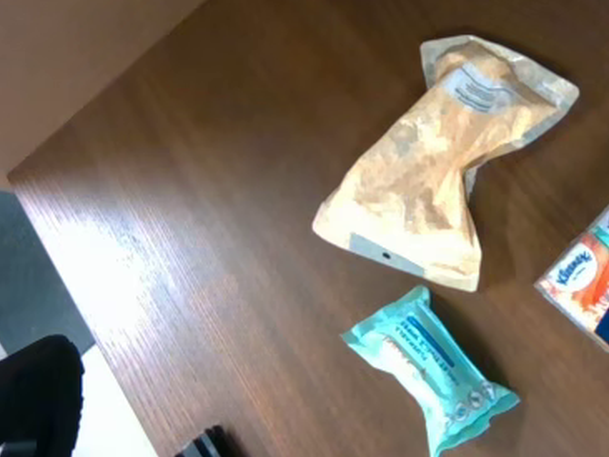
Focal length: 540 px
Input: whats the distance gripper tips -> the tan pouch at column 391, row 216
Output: Something like 353 mm.
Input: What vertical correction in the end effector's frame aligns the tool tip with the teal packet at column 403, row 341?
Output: It's 219 mm down in the gripper's frame.
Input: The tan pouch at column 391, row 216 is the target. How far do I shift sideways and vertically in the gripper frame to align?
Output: The gripper should go 6 mm right and 155 mm down.
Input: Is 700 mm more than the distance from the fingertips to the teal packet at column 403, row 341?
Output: yes
